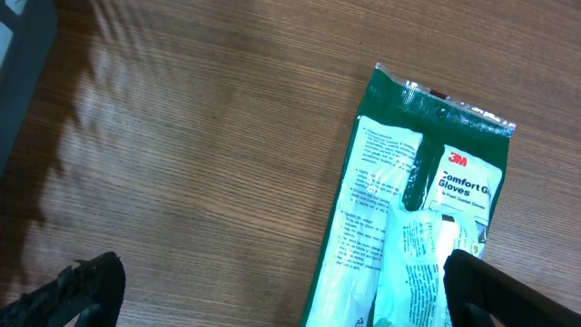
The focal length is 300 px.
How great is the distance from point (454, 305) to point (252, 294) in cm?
16.0

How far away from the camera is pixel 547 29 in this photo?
0.29 m

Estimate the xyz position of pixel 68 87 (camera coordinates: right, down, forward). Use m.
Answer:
(-0.164, -0.057, 0.215)

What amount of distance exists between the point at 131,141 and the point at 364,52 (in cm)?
20.2

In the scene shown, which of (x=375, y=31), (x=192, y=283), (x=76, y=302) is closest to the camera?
(x=76, y=302)

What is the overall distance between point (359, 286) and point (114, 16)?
0.28 meters

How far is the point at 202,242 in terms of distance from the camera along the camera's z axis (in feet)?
0.70

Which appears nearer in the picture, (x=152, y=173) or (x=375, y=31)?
(x=152, y=173)

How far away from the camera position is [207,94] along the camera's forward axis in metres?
0.23

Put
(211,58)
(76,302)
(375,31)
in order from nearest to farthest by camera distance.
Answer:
(76,302), (211,58), (375,31)

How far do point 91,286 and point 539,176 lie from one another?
335 mm

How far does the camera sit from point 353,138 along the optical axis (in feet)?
0.76

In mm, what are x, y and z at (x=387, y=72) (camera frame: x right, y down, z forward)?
(82, -79, 251)

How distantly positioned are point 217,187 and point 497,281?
0.608ft

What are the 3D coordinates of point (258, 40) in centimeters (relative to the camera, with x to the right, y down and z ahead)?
(-2.7, -10.2, 24.1)

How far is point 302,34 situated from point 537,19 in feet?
0.78

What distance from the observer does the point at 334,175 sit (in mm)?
236

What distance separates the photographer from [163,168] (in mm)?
217

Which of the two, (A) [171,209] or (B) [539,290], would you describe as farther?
(B) [539,290]

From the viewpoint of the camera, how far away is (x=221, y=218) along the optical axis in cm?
21.9

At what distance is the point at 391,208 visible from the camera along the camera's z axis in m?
0.22

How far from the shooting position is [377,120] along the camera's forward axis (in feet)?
0.77

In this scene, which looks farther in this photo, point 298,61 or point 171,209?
point 298,61
